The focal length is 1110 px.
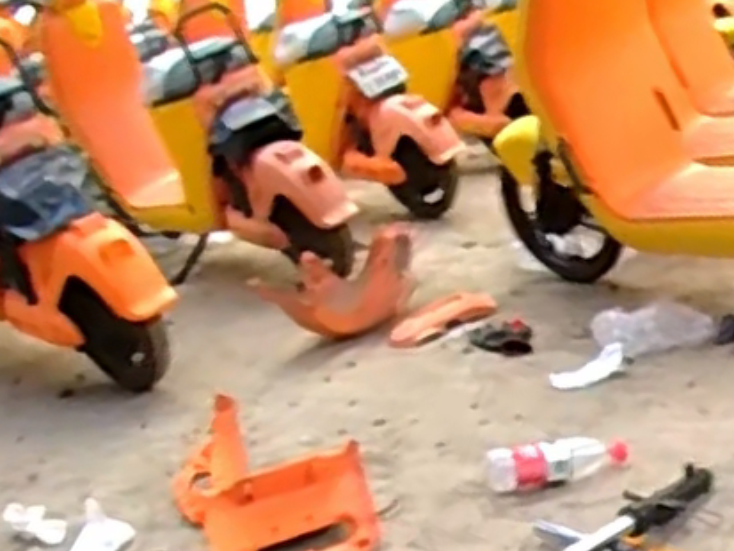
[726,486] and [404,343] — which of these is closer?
[726,486]

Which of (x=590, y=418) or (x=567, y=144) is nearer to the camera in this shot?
(x=590, y=418)

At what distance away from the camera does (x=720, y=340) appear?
84.96 inches

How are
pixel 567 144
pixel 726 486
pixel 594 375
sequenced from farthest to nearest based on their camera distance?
1. pixel 567 144
2. pixel 594 375
3. pixel 726 486

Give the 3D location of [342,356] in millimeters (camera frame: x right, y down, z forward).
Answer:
(-53, 181, 2513)

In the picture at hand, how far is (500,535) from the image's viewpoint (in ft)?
5.11

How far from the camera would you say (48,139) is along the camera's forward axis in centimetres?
242.8

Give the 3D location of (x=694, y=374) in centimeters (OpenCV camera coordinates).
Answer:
(60.0, 18.1, 199.2)

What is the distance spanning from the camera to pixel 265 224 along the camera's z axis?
2958mm

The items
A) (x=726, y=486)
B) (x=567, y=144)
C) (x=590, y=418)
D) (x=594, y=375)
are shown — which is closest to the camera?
(x=726, y=486)

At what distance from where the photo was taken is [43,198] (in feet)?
7.38

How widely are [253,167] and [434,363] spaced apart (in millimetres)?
831

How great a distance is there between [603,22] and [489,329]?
69.3 cm

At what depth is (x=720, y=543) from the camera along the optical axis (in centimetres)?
144.8

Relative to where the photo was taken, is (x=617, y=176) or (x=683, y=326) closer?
(x=683, y=326)

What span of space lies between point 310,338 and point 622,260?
2.482ft

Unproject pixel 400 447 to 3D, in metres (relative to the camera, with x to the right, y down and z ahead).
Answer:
(0.060, 0.301, 1.961)

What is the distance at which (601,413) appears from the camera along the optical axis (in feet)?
6.05

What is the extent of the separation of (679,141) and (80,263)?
4.417 ft

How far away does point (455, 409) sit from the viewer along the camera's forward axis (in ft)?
6.71

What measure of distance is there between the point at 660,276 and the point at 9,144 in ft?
4.64

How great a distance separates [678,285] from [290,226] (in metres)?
0.99

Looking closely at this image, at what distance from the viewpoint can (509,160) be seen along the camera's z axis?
266.2 cm
